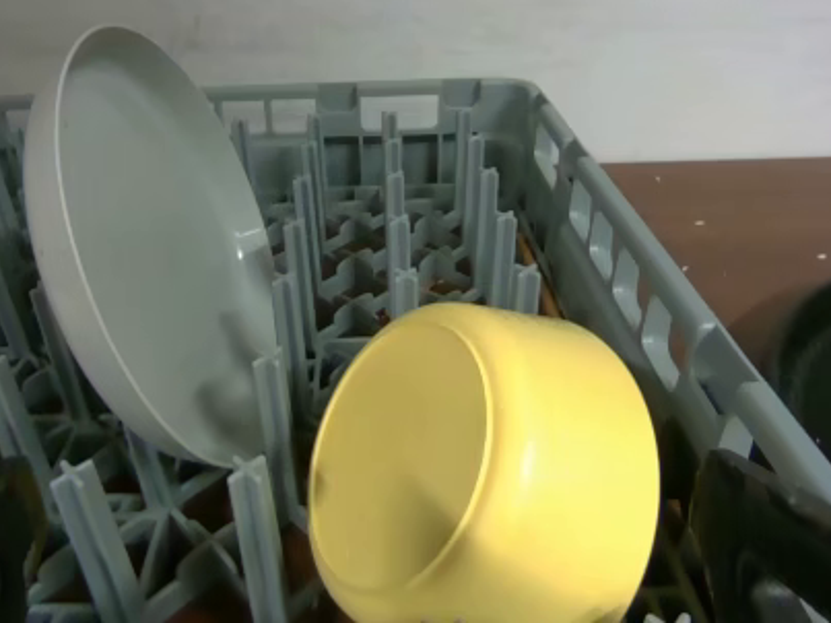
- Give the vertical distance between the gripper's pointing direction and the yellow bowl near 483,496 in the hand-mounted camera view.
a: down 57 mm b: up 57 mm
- a
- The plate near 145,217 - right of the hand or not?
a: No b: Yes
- a
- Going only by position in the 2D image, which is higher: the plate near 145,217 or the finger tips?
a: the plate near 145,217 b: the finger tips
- a
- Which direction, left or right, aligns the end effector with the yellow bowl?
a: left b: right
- b
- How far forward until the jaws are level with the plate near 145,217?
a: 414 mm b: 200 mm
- b
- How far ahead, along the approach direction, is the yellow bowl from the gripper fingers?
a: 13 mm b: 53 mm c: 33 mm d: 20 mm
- b
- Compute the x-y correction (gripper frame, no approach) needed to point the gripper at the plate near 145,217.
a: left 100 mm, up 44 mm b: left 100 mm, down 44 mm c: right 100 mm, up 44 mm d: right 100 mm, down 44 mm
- b
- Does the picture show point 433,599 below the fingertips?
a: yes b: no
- a
